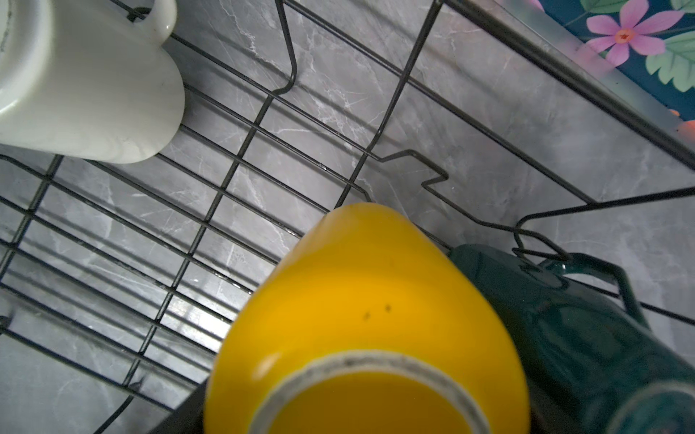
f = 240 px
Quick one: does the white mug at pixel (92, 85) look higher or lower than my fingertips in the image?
higher
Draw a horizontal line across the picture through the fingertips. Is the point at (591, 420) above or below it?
below
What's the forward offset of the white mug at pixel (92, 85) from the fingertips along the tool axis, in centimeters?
6.1
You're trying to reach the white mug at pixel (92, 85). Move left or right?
left
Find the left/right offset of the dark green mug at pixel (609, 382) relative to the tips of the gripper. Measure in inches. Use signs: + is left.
-3.1
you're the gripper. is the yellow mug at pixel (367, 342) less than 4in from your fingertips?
yes
